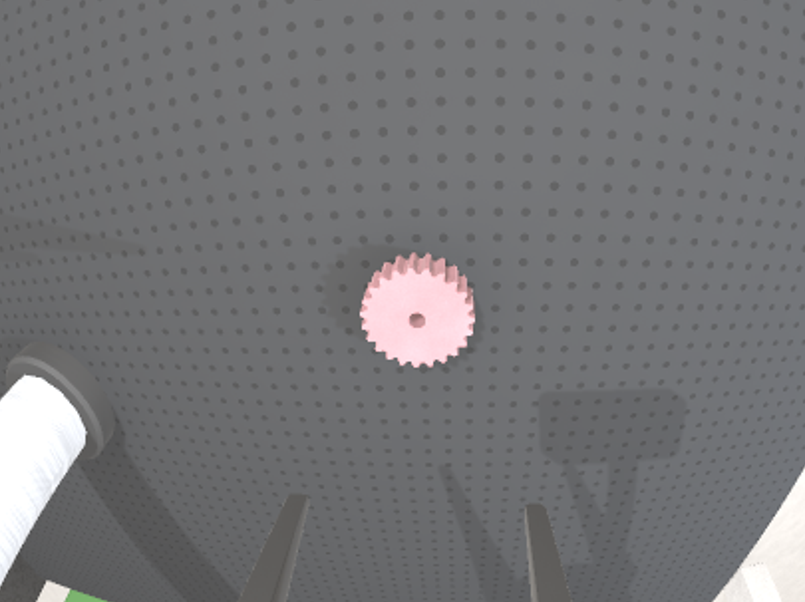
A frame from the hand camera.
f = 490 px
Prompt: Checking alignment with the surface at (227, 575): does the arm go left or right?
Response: Left.

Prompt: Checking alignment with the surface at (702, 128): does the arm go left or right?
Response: Right.

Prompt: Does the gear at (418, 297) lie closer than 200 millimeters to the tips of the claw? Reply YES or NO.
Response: YES.

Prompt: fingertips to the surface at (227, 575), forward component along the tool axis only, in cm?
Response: 11.3 centimeters.

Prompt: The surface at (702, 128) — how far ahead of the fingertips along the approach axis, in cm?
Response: 11.6 centimeters.

